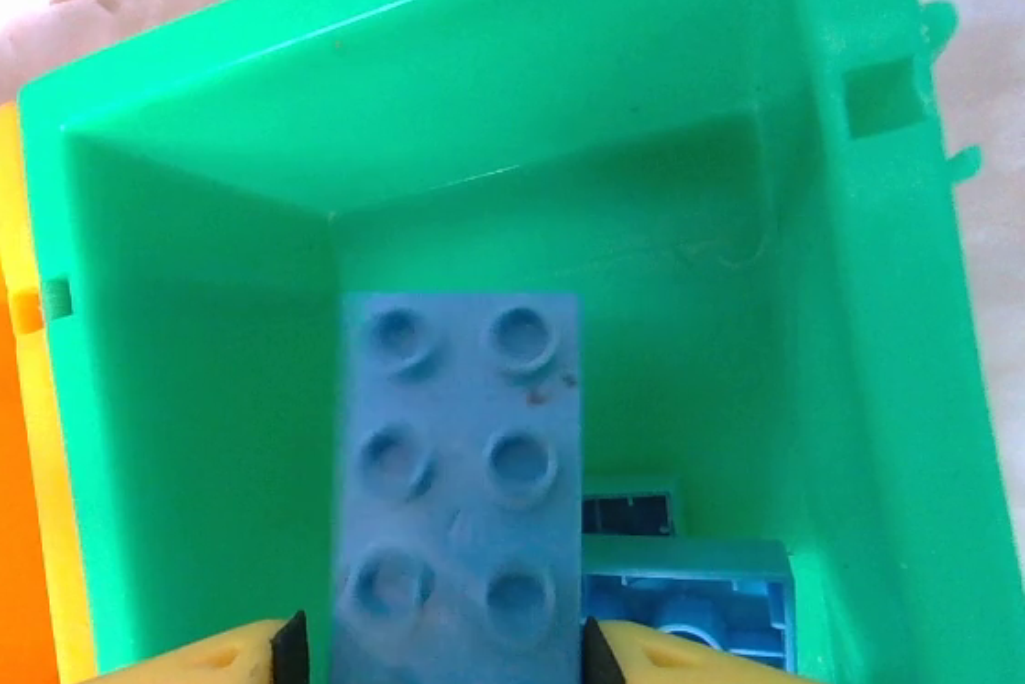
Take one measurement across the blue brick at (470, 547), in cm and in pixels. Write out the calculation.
Actual size ≈ 3.0 cm
Edges: (336, 547), (580, 547)
Size in the image = 580 - 336 = 244 px
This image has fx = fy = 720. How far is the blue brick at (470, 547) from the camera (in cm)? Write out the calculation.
Distance from the camera = focal length * actual size / size in the image = 720 * 3.0 / 244 = 8.9 cm
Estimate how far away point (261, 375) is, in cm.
14.7
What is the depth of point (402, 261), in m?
0.174
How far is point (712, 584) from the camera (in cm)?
10.8
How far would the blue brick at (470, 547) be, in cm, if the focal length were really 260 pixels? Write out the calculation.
Distance from the camera = focal length * actual size / size in the image = 260 * 3.0 / 244 = 3.2 cm
